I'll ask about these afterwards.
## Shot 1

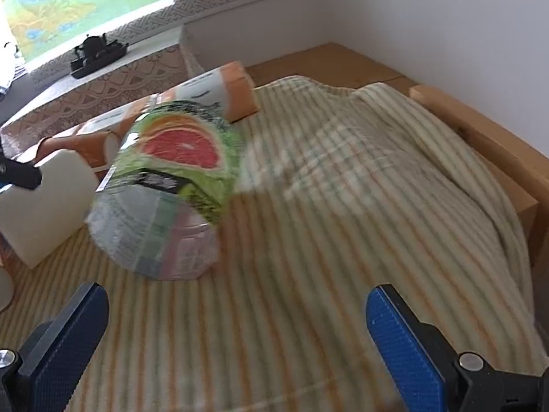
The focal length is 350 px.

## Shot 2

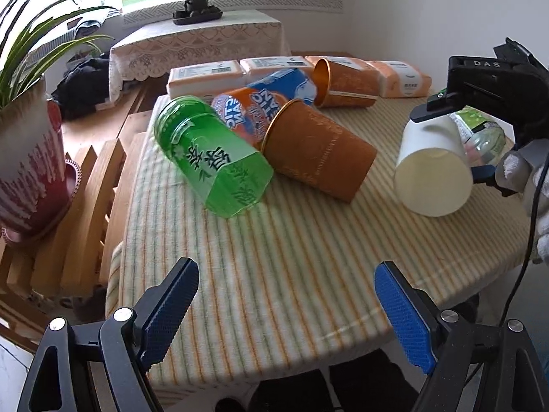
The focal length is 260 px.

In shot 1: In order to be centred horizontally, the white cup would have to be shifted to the right.
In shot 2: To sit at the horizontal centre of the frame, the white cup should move left.
